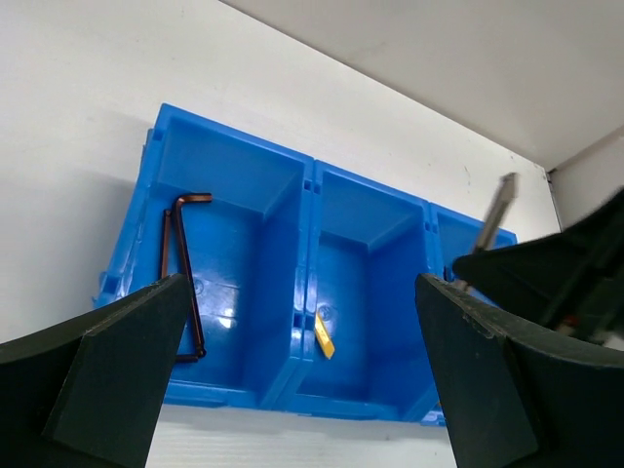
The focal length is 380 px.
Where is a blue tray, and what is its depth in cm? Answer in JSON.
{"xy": [248, 236], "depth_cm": 44.3}
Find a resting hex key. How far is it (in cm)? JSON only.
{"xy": [191, 197], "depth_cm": 41.9}
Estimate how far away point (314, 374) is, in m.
0.415
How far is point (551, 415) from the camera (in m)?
0.065
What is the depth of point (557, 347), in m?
0.074
